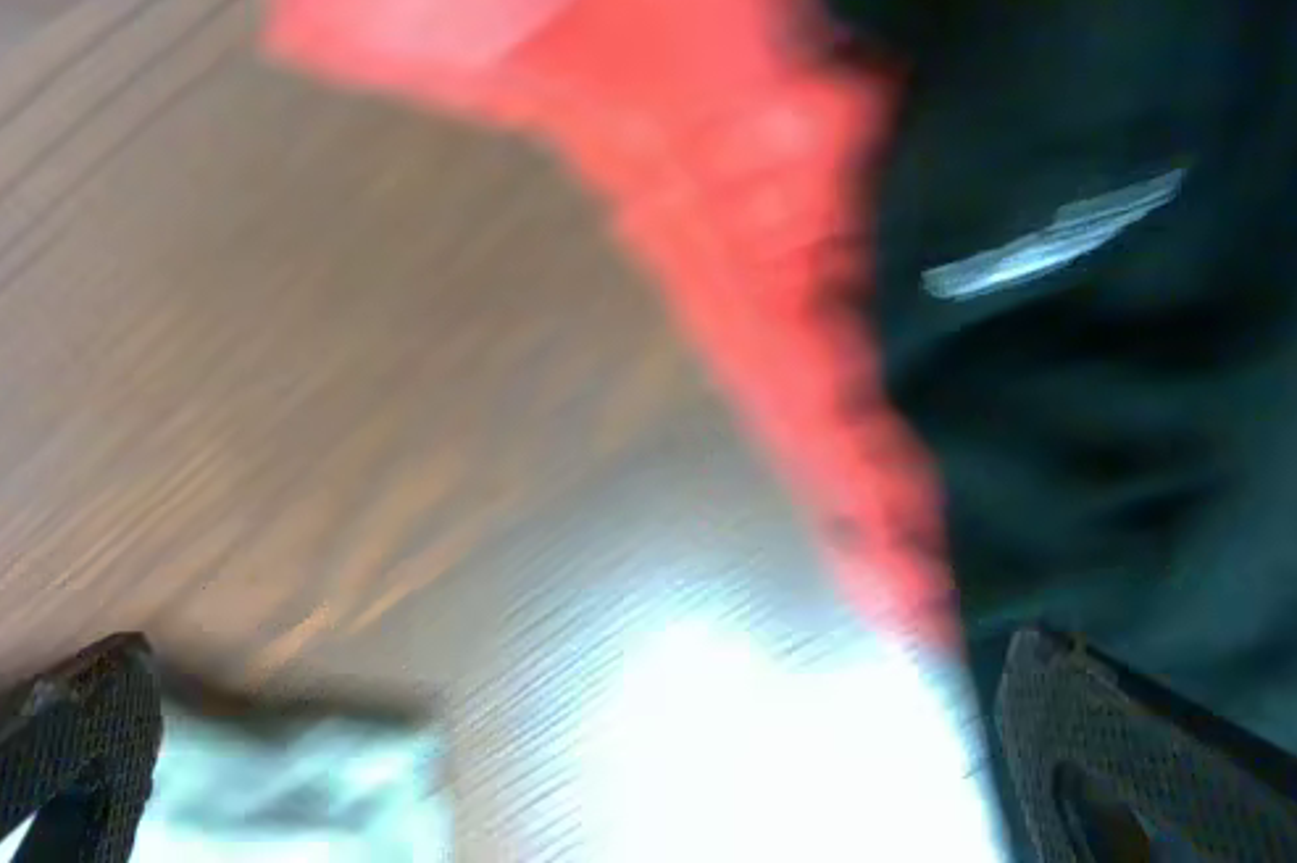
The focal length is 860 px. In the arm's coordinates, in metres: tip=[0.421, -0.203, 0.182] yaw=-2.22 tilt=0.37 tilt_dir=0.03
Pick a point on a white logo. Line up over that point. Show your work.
White logo: pixel (1093, 219)
Going straight down, the gripper lands at: (717, 414)
Error right in the image ≈ 0.099 m
Error up in the image ≈ 0.061 m
Image right, in the arm's axes = (cos(yaw), sin(yaw)) = (cos(-2.22), sin(-2.22)) = (-0.605, -0.797)
Image up, in the arm's axes = (-sin(yaw), cos(yaw)) = (0.797, -0.605)
Move = error right × image right + error up × image up = 0.099 × (-0.605, -0.797) + 0.061 × (0.797, -0.605) = (-0.011, -0.116) m
Target = tip + move = (0.421, -0.203) + (-0.011, -0.116) = (0.410, -0.319) m
Length of the move = √((-0.011)² + (-0.116)²) = 0.117 m
Lined up before moving (within 0.02 m)? 0.117 ≥ 0.02, so no
